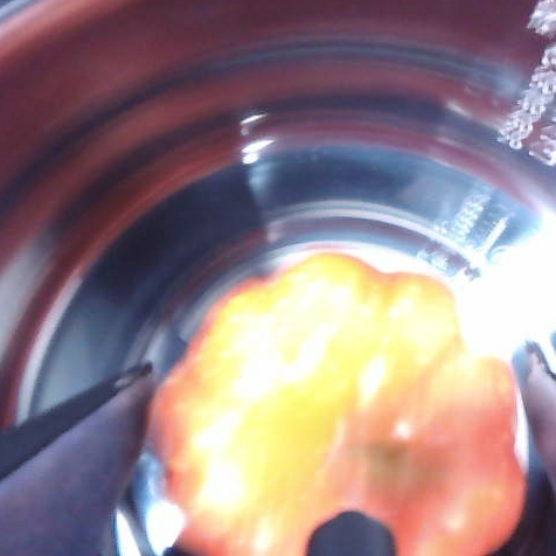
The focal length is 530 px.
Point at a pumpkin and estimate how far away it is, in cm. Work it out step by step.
Location: (339, 404)
Edges: (153, 404), (515, 404)
Span in the image = 515 - 153 = 362 px
Actual span ≈ 7.9 cm
Depth = focal length × actual span / span in the image = 530 × 7.9 / 362 = 11.6 cm
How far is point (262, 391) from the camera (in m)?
0.110
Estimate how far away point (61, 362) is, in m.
0.150
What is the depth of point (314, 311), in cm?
11.7
